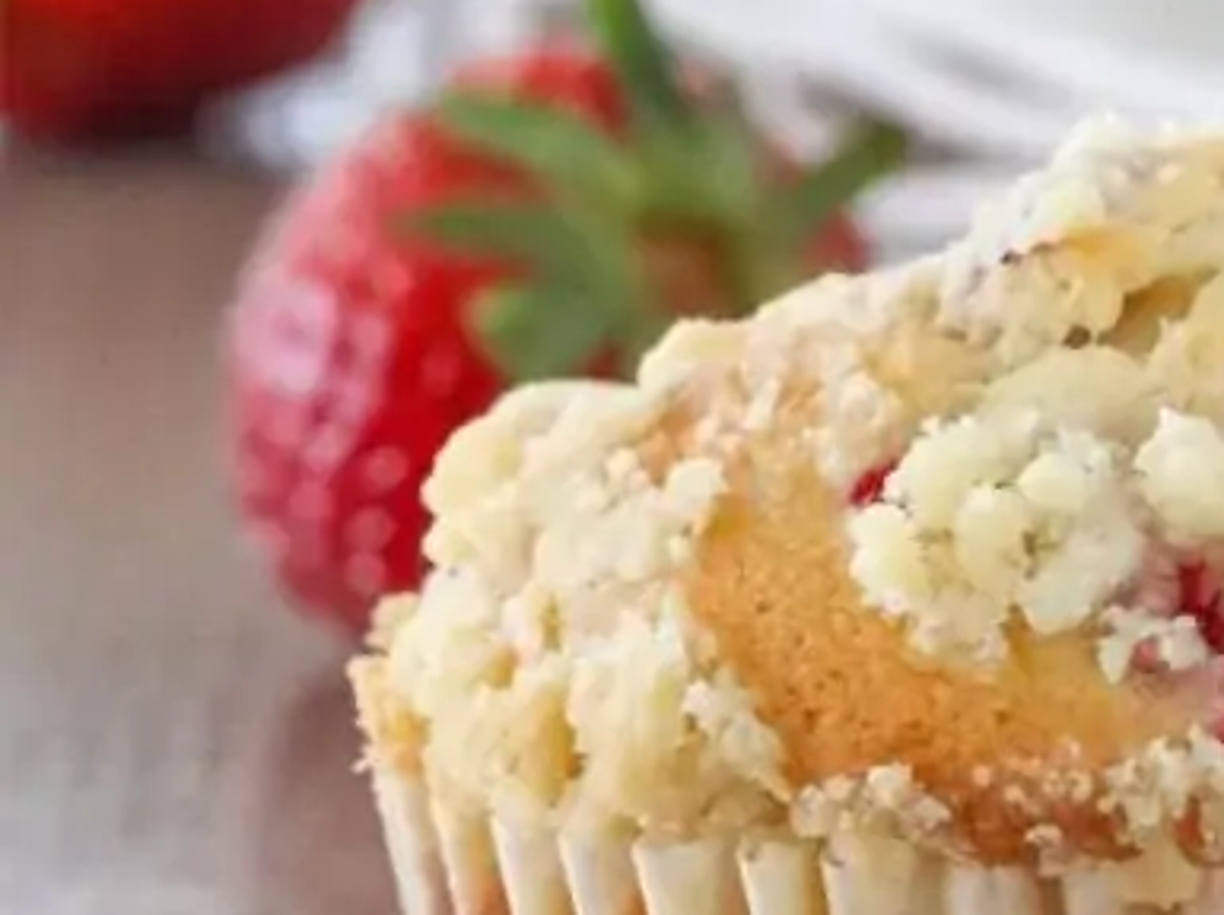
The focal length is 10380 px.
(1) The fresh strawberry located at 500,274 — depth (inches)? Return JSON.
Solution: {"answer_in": 23.5}
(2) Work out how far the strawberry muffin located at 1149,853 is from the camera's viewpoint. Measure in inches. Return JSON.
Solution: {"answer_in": 17.8}
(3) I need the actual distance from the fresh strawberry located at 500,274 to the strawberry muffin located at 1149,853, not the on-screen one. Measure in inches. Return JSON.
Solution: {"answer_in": 6.0}
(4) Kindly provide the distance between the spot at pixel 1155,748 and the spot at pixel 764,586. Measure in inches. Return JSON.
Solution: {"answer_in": 0.8}
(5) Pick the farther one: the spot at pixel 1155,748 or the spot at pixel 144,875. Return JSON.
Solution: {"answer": "spot at pixel 144,875"}
